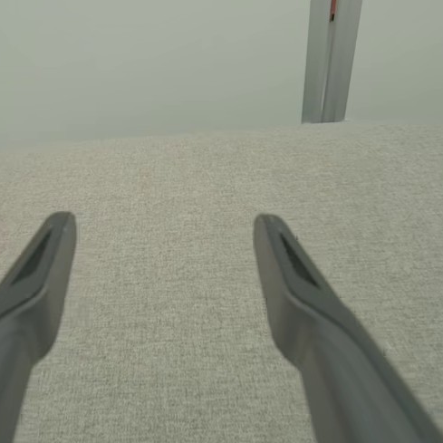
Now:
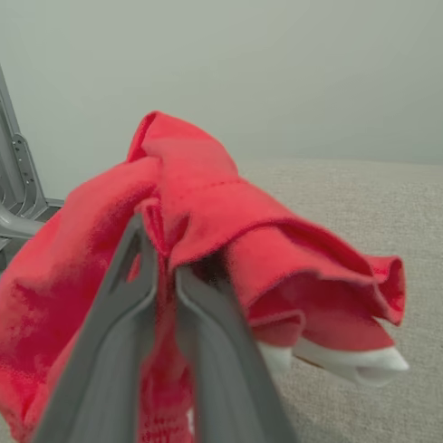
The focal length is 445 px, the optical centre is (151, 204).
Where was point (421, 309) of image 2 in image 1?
[93, 235]
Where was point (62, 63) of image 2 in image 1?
out of view
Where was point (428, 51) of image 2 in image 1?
[167, 48]
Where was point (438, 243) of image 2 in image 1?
[124, 187]
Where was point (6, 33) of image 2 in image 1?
out of view
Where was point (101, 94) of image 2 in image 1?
out of view
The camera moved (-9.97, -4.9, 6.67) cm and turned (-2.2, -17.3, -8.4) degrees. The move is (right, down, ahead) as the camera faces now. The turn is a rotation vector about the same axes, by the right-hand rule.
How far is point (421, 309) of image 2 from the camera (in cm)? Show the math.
In image 1: (93, 235)
Lens distortion: small
Without the rotation = (93, 235) rotated by (2.2, 17.3, 8.4) degrees = (225, 219)
Disparity in x = 225 - 421 = -196 px
Pixels from centre = 225 - 151 = 74 px
Depth = (focal length · move right - pixels from centre · move ahead) / disparity = (445 · (-9.97) - 74 · 6.67) / (-196) = (-4436.65 - 493.58) / (-196) = -4930.23 / (-196) = 25.2 cm
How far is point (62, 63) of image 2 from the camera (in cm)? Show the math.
In image 1: out of view, so can't triangulate
Depth by eye ≈ 81.3 cm
